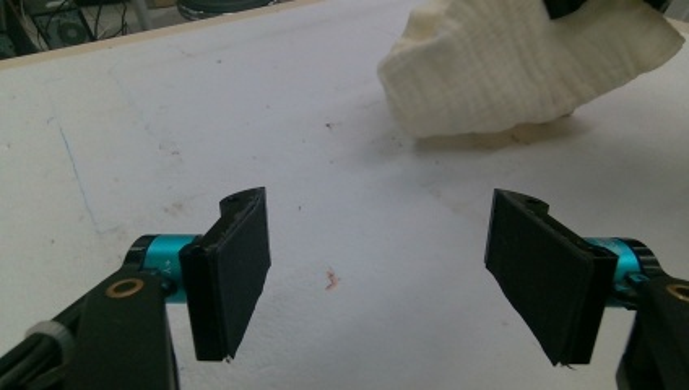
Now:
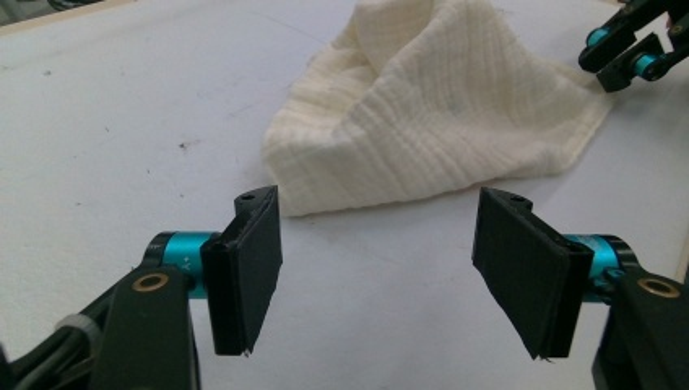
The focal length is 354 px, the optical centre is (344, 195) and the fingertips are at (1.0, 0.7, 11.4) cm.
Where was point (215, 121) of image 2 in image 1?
[351, 109]
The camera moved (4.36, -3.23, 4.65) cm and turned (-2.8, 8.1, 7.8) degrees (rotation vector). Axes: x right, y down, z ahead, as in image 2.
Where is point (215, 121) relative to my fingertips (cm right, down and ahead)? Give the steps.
Same point in image 1: (351, 109)
Lens distortion: small
Without the rotation = (351, 109) rotated by (2.8, -8.1, -7.8) degrees = (287, 93)
Parallax in x = 287 - 215 = 72 px
Pixels from centre = 287 - 344 = -57 px
Depth = (focal length * move right - pixels from centre * move ahead) / parallax = (354 * 4.36 - (-57) * 4.65) / 72 = (1543.44 - (-265.05)) / 72 = 1808.49 / 72 = 25.1 cm
Right of the camera = (x - centre x) * depth / focal length = (215 - 344) * 25.1 / 354 = -9.1 cm
Down from the camera = (y - centre y) * depth / focal length = (121 - 195) * 25.1 / 354 = -5.2 cm
From the fingertips = (right, down, depth) - fingertips = (-9.1, -5.2, 25.1) - (1.0, 0.7, 11.4) = (-10.1, -5.9, 13.7) cm
Between the fingers? no
